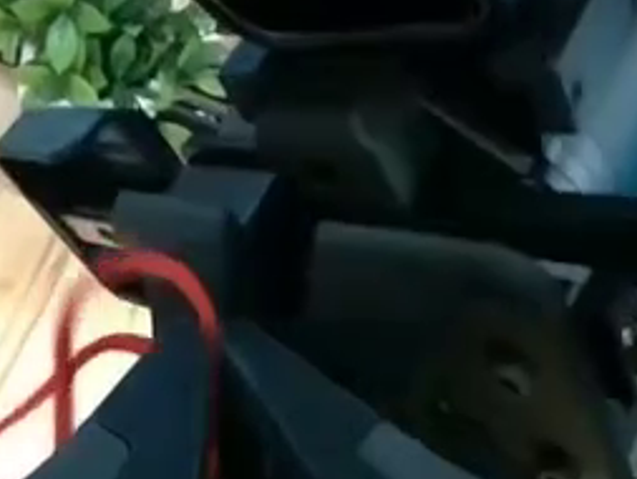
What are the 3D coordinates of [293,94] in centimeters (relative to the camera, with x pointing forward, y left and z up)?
(12.6, 0.4, 2.2)

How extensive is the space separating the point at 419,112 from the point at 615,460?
0.053 meters

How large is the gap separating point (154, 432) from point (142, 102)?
375 mm

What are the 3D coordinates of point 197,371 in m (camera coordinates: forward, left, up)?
(0.087, 0.013, -0.014)

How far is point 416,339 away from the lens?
4.49 inches

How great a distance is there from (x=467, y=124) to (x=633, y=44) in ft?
0.105

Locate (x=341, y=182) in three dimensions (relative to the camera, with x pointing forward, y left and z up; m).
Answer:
(0.126, -0.003, 0.009)

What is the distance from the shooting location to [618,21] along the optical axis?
0.131 meters

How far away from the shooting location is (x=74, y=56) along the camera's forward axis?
388 millimetres

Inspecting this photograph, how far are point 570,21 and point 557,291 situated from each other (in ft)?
0.129

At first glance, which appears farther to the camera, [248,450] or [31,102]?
[31,102]

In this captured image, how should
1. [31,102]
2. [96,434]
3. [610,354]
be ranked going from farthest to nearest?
[31,102] > [610,354] > [96,434]

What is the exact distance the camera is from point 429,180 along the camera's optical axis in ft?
0.409

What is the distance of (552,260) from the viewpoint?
0.385 ft

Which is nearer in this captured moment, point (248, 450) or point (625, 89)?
point (248, 450)

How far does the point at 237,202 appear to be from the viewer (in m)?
0.129

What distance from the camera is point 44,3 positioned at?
0.388 m

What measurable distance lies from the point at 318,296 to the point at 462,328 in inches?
0.83

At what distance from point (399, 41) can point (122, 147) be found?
6.8 cm

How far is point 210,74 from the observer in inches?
17.10

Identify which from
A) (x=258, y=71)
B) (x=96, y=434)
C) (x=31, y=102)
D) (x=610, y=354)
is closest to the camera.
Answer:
(x=96, y=434)

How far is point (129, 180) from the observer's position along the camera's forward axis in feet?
0.543
